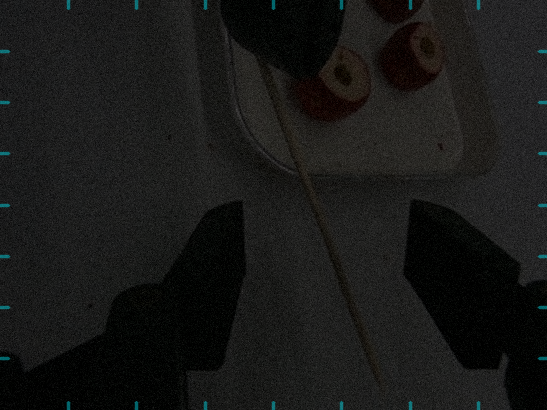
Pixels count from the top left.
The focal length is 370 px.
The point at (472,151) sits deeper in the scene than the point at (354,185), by 0.030 m.
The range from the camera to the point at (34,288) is 0.108 m.
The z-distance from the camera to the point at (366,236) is 0.163 m.
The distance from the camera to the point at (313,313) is 0.144 m.
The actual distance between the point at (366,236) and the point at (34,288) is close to 0.122 m.
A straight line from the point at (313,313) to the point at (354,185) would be 0.060 m long.
